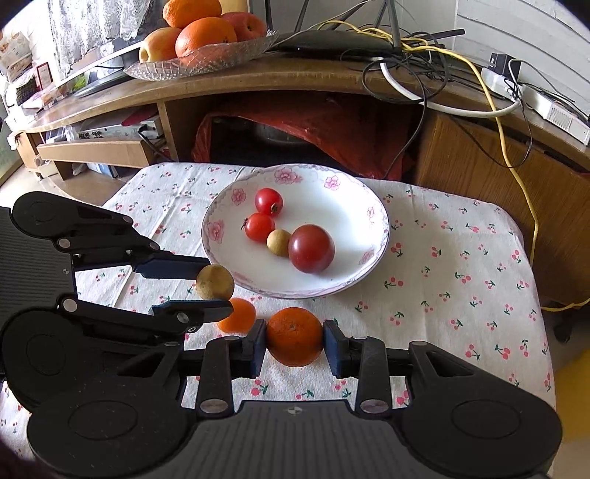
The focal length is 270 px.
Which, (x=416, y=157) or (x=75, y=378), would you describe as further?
(x=416, y=157)

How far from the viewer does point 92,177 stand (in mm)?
676

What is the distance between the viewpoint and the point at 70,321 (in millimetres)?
85

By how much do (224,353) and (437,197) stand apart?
0.315 meters

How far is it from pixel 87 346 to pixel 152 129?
444 mm

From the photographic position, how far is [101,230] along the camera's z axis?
136mm

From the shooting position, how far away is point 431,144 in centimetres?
28.8

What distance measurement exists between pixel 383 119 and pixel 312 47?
0.193 m

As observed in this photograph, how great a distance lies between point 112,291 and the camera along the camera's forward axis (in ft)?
0.799

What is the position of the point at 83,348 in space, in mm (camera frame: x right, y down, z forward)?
(-85, 35, 80)

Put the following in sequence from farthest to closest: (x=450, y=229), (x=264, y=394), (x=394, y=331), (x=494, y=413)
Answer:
(x=450, y=229) → (x=394, y=331) → (x=264, y=394) → (x=494, y=413)

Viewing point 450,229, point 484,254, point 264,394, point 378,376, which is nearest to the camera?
point 378,376

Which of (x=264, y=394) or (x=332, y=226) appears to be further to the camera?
(x=332, y=226)

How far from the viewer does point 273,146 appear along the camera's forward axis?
0.438 meters

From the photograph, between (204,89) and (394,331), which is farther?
(204,89)

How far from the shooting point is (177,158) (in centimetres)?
43.0

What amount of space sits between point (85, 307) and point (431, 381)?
0.134m

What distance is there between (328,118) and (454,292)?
0.300 m

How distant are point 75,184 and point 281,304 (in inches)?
35.50

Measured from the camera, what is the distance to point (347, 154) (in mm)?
385

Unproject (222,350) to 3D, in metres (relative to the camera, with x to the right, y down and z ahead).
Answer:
(-0.026, 0.031, 0.089)

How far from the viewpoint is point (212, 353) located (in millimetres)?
86

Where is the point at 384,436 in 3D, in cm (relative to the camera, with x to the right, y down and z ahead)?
(1.7, 3.4, 4.3)
